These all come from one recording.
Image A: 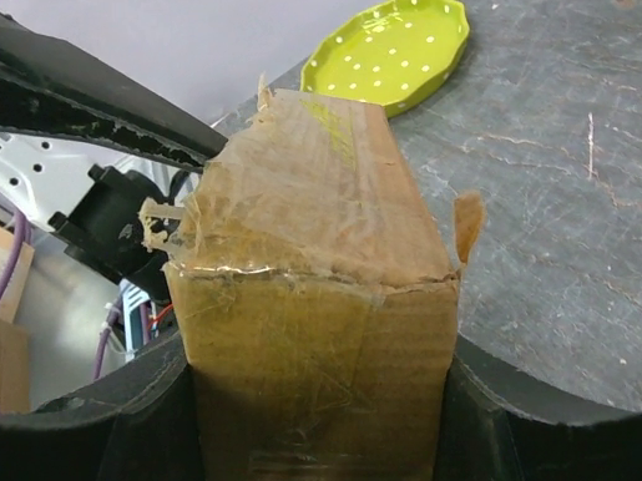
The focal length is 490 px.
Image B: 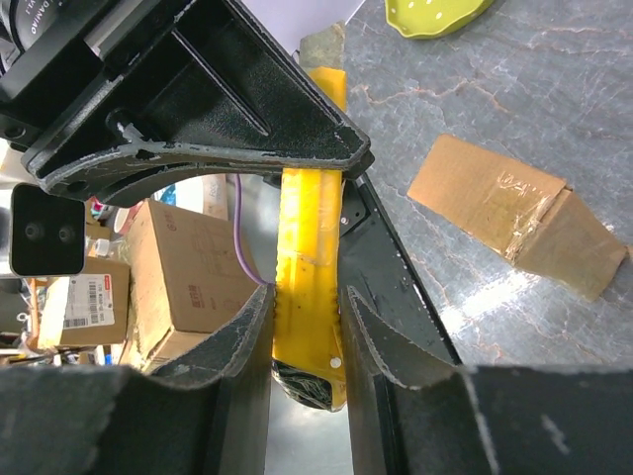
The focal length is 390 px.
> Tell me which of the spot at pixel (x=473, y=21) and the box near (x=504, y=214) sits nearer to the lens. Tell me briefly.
Closer: the box near (x=504, y=214)
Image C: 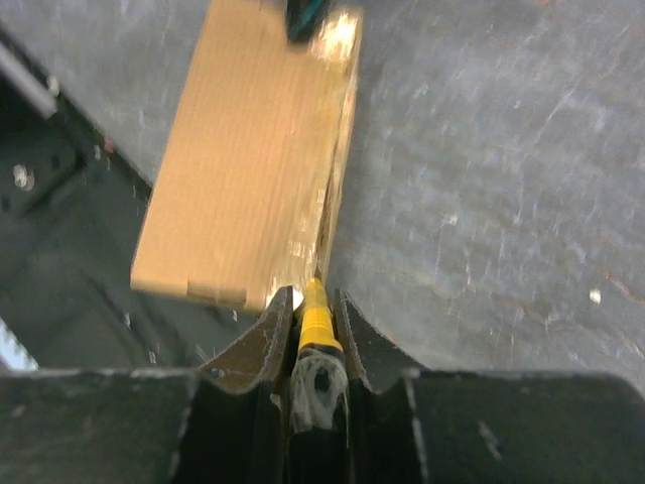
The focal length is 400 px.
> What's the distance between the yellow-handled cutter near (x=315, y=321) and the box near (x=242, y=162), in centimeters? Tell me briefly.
Roughly 12.7 cm in a straight line.
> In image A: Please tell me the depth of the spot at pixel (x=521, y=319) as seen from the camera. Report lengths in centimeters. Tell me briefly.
It's about 32.1 cm away.
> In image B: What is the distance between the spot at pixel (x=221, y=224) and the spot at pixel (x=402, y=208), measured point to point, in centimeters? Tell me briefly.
Roughly 34.8 cm in a straight line.
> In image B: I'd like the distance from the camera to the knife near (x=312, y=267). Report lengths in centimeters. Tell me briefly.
Close to 14.0 cm.
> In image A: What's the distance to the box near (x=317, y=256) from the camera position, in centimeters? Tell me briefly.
About 8.5 cm from the camera.
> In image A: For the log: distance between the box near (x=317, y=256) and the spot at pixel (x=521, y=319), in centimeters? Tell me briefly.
Straight line: 27.6 cm.
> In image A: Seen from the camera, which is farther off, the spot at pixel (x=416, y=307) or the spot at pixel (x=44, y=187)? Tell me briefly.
The spot at pixel (x=44, y=187) is the more distant one.
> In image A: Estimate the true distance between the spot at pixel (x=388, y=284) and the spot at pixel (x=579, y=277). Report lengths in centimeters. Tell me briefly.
approx 28.3 cm
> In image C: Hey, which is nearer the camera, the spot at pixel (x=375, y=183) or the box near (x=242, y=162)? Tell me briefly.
The box near (x=242, y=162) is closest.
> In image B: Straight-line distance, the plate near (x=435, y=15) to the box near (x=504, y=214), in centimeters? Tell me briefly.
40.7 cm
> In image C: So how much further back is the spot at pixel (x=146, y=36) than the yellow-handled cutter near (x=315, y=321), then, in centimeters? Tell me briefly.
17.8 cm, approximately.
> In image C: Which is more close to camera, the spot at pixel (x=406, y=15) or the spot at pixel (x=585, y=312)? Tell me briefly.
Going with the spot at pixel (x=585, y=312).
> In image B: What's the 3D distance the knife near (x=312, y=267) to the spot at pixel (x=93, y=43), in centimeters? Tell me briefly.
They're about 10.8 cm apart.
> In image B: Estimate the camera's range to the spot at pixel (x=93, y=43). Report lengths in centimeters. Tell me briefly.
It's roughly 13.1 cm from the lens.
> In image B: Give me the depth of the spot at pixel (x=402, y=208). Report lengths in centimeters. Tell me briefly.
Roughly 50.0 cm.
